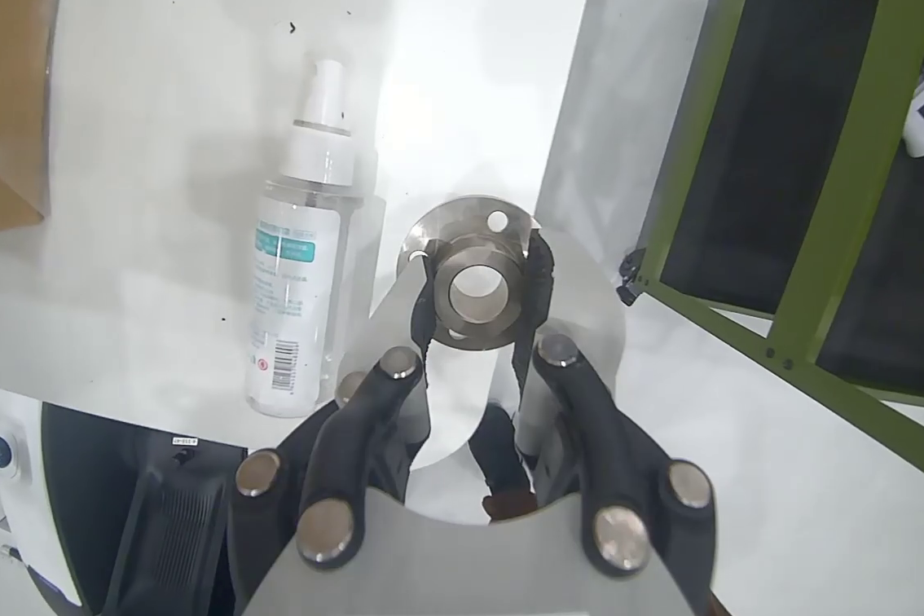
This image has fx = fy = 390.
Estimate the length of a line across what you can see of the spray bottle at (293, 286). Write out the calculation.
Real span ~ 14.8 cm
Edge pixels: (270, 415), (336, 61)
Span in the image = sqrt((336 - 270)**2 + (415 - 61)**2) = 360 px
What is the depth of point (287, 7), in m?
0.157
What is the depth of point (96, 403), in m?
0.194
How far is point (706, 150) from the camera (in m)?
0.652
